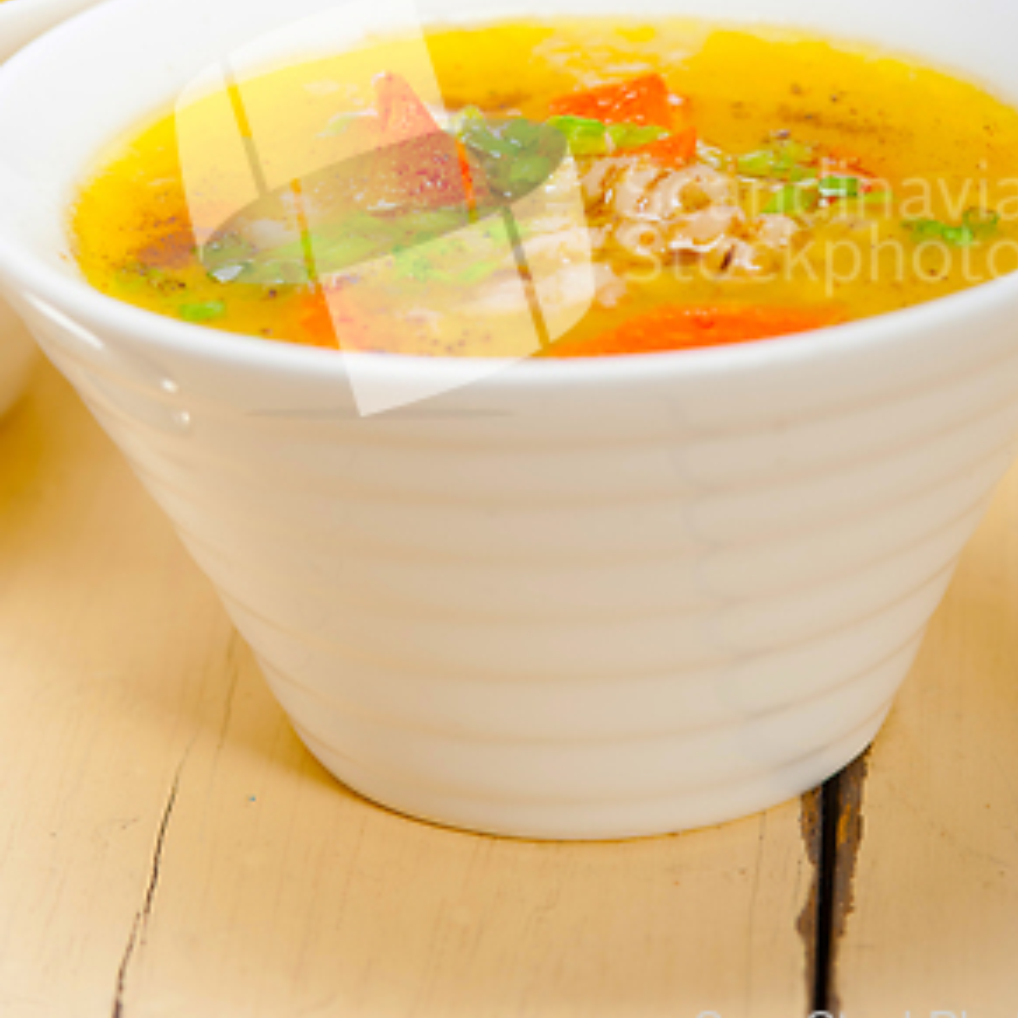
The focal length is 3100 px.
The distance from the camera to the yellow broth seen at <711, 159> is 37 cm.
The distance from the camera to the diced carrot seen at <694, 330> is 33 cm.
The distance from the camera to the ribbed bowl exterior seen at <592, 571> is 31 cm.
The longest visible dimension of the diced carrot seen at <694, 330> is 3 cm.
